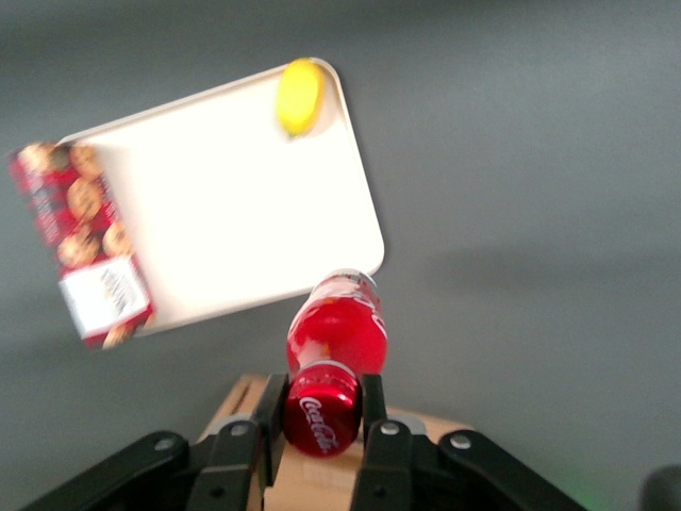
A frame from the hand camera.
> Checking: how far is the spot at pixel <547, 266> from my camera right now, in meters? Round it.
Approx. 0.50 meters.
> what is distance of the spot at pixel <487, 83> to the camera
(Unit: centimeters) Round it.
Approx. 46 centimeters.
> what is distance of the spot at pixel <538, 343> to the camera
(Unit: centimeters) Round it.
Approx. 52 centimeters.
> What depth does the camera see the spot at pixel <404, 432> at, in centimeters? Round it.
Approx. 10 centimeters.
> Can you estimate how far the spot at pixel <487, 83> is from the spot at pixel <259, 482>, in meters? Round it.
Approx. 0.47 meters.
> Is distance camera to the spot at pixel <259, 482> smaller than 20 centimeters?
Yes.
